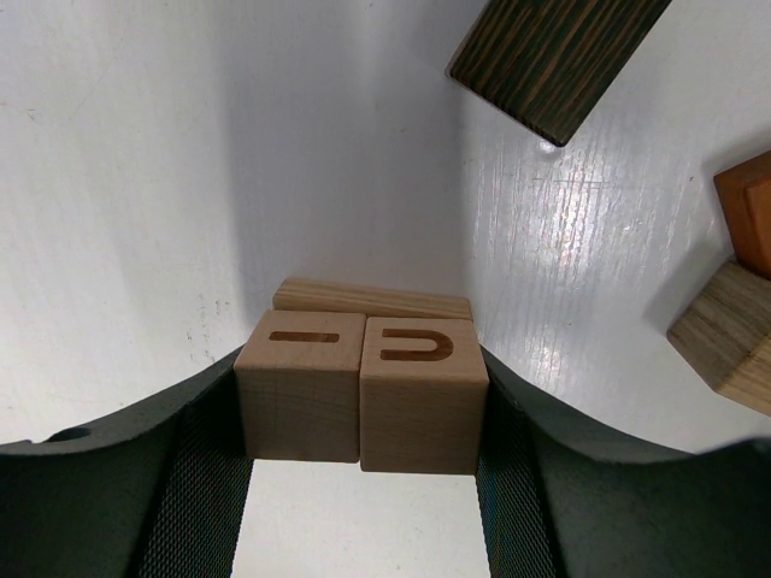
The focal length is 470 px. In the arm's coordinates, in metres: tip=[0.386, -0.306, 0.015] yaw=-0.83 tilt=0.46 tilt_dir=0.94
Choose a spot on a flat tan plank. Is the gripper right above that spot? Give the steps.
Flat tan plank: at (371, 300)
Going straight down, the gripper lands at: (365, 348)
Offset right in the image ≈ 0.002 m
Offset up in the image ≈ 0.017 m
Image right, in the arm's axes = (cos(yaw), sin(yaw)) = (cos(-0.83), sin(-0.83)) = (0.675, -0.738)
Image up, in the arm's axes = (-sin(yaw), cos(yaw)) = (0.738, 0.675)
Move = offset right × image right + offset up × image up = 0.002 × (0.675, -0.738) + 0.017 × (0.738, 0.675) = (0.014, 0.010) m
New position = tip + move = (0.386, -0.306) + (0.014, 0.010) = (0.400, -0.296) m
Length of the move = √(0.014² + 0.010²) = 0.017 m
Lined up (within 0.02 m)? 0.017 < 0.02, so yes
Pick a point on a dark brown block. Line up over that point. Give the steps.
Dark brown block: at (554, 54)
Going straight down, the gripper lands at: (365, 348)
Offset right in the image ≈ 0.042 m
Offset up in the image ≈ 0.083 m
Image right, in the arm's axes = (cos(yaw), sin(yaw)) = (cos(-0.83), sin(-0.83)) = (0.675, -0.738)
Image up, in the arm's axes = (-sin(yaw), cos(yaw)) = (0.738, 0.675)
Move = offset right × image right + offset up × image up = 0.042 × (0.675, -0.738) + 0.083 × (0.738, 0.675) = (0.090, 0.025) m
New position = tip + move = (0.386, -0.306) + (0.090, 0.025) = (0.476, -0.281) m
Length of the move = √(0.090² + 0.025²) = 0.093 m
Lined up before moving (within 0.02 m)? 0.093 ≥ 0.02, so no
